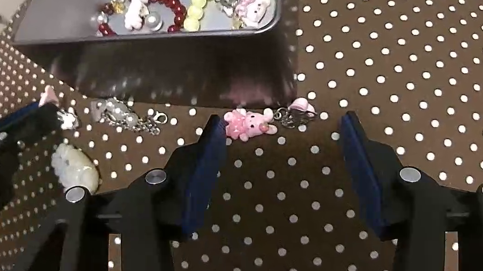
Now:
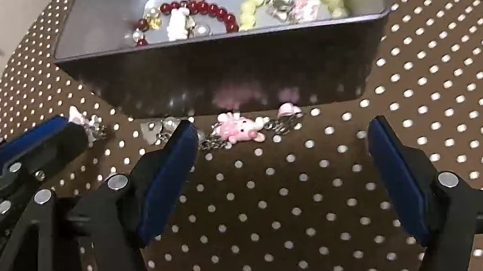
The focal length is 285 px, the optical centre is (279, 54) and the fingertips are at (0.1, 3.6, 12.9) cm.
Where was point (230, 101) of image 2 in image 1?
[167, 92]
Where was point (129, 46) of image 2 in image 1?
[90, 31]
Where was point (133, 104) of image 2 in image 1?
[88, 85]
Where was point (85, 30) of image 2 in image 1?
[48, 14]
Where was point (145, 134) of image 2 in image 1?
[93, 111]
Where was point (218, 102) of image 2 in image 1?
[156, 93]
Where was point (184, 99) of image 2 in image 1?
[124, 86]
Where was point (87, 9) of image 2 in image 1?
out of view
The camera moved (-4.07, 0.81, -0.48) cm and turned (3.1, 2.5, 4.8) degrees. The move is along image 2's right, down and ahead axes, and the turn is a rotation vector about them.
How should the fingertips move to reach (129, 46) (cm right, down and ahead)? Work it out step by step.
Same point in image 1: (90, 31)
Lens distortion: too large to triangulate
Depth by eye: about 17.0 cm
Right of the camera: about -10.0 cm
Down from the camera: about -0.5 cm
From the fingertips = (right, down, depth) - fingertips = (-10.0, -0.5, 17.0) - (0.1, 3.6, 12.9) = (-10.1, -4.1, 4.1) cm
Would closing now pinch that exact spot? no
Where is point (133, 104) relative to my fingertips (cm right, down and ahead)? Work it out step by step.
Same point in image 1: (88, 85)
Lens distortion: too large to triangulate
Depth by eye: about 13.5 cm
Right of the camera: about -7.8 cm
Down from the camera: about 2.7 cm
From the fingertips = (right, down, depth) - fingertips = (-7.8, 2.7, 13.5) - (0.1, 3.6, 12.9) = (-7.9, -0.9, 0.6) cm
Would closing now pinch that exact spot? no
